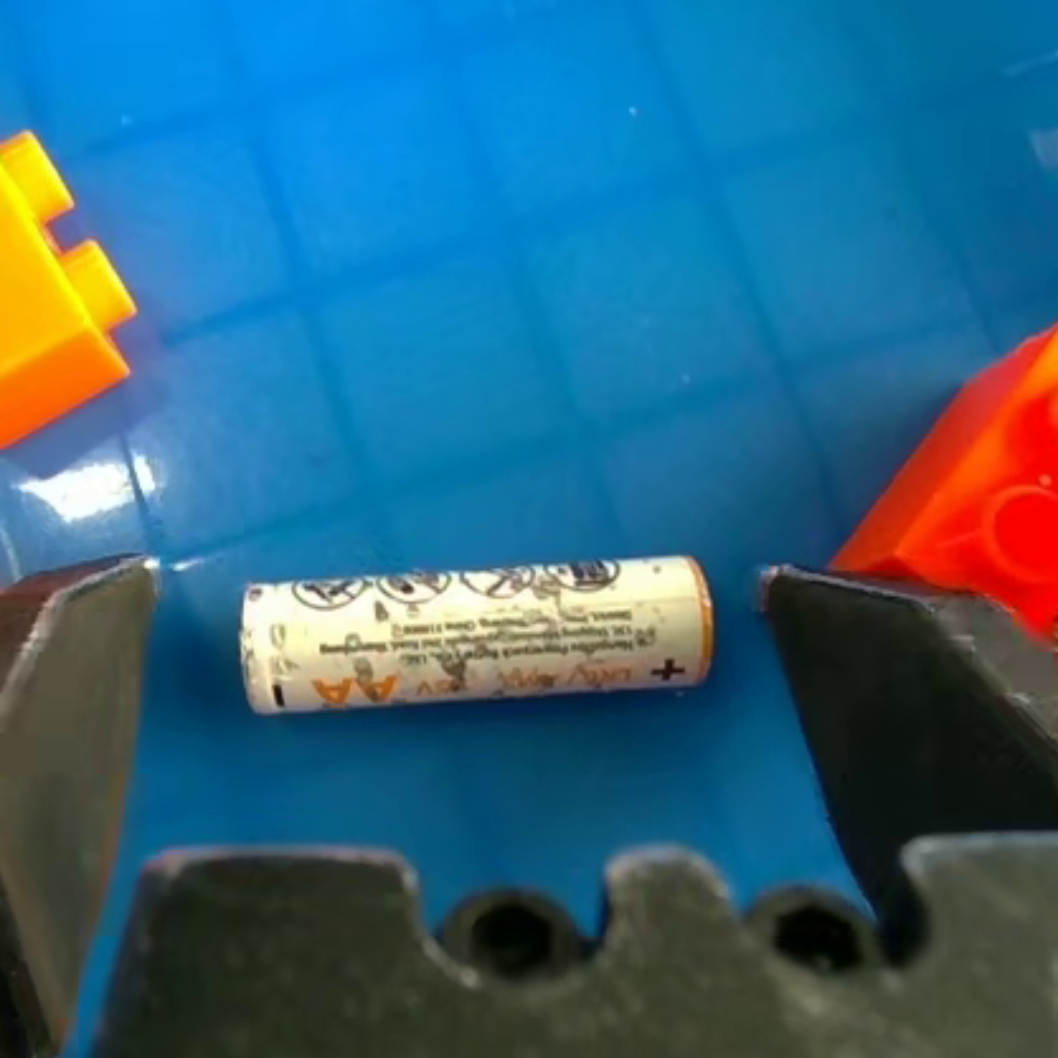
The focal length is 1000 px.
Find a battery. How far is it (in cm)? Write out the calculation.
Pixel: (475, 633)
Opposite edges: (239, 650), (715, 619)
Size in pixels = √((715 - 239)² + (650 - 619)²) = 477 px
True size ≈ 4.9 cm
Distance = focal length · true size / size in pixels = 1000 · 4.9 / 477 = 10.3 cm
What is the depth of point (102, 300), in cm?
10.8
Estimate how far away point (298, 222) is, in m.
0.122
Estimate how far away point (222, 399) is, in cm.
11.8
